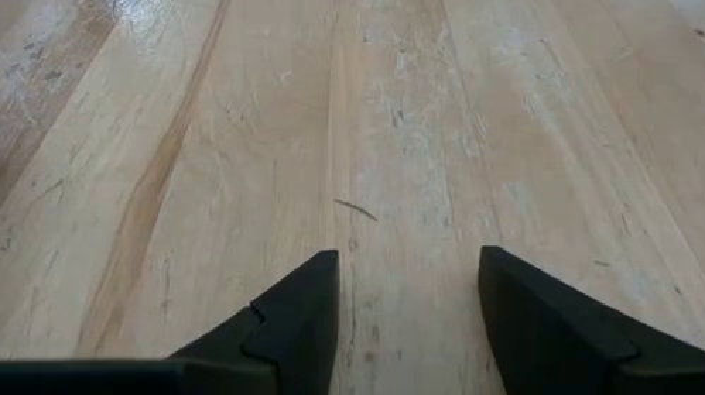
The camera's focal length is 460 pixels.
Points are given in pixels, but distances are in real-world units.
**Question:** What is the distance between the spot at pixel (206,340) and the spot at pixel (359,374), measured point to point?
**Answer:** 4.7 centimetres

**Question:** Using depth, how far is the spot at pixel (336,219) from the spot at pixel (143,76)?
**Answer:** 9.9 centimetres

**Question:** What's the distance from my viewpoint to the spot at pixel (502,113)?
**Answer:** 14.7 centimetres

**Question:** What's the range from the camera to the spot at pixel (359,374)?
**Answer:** 10.0 centimetres

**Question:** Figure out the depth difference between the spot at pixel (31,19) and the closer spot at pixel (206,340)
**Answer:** 13.6 centimetres

